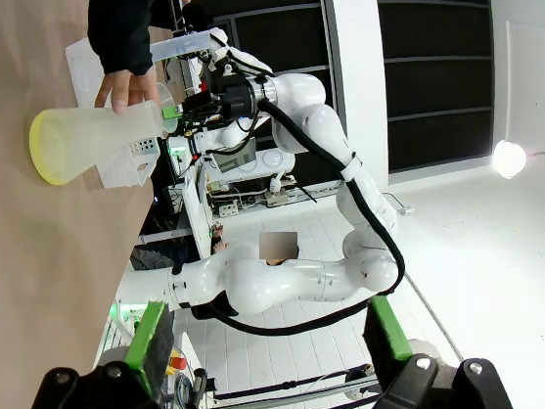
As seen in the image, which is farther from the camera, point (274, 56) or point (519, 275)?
point (274, 56)

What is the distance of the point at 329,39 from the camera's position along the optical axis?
4.304 metres

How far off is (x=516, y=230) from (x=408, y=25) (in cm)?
304.1

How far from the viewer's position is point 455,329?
8.984ft

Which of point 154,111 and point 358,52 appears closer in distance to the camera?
point 154,111

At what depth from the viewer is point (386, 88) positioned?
4.625 metres

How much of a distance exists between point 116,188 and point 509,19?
557.1cm

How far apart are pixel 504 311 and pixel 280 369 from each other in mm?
2153

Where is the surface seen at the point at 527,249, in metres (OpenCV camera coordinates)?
(2.962, 0.516, 3.333)

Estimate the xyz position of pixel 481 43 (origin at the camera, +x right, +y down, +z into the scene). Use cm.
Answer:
(321.0, -247.1, 436.9)

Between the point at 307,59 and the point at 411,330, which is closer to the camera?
the point at 411,330

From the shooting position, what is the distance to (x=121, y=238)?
63.3 centimetres

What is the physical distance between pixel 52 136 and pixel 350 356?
9.600 ft

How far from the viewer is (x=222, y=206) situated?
509.9 cm

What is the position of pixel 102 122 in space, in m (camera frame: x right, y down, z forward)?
(-0.201, -0.097, 0.379)

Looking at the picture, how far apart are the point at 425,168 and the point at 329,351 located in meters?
3.586

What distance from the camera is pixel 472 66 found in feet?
14.941

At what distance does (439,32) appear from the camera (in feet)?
13.992

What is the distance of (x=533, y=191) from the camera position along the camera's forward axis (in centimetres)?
429.5

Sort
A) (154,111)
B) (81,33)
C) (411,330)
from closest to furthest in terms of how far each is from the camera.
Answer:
(154,111) < (81,33) < (411,330)

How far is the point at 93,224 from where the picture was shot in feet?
1.710

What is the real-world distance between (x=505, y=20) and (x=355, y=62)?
2535 mm

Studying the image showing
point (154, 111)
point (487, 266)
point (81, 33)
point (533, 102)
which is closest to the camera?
point (154, 111)
